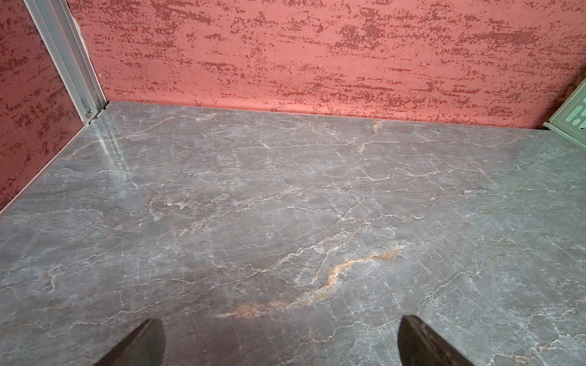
Operator: Need depth of point <261, 9> from the camera. (Unit: centimeters)
Robot: 36.1 cm.
Operator: Am I right that point <292, 206> is closer to the camera than point <378, 89>, or not? (yes/no)
Robot: Yes.
Operator: Along the camera's depth axis, how much farther is point <460, 169> than point <250, 220> (centimeters)?
Robot: 10.9 cm.
Operator: Say the depth of point <505, 136>. (Unit: centimeters)
Robot: 44.1 cm.
Operator: Estimate the distance between the camera and point <425, 248>. (Unit: centimeters)
Robot: 25.3 cm.
Operator: Give an estimate of the distance between point <460, 169> and point <505, 136>. (Unit: centimeters)
Robot: 16.2 cm.
Operator: If you measured straight from point <292, 206> to point <378, 89> with a ruler, what would you get (centimeters)?
Robot: 29.5 cm.
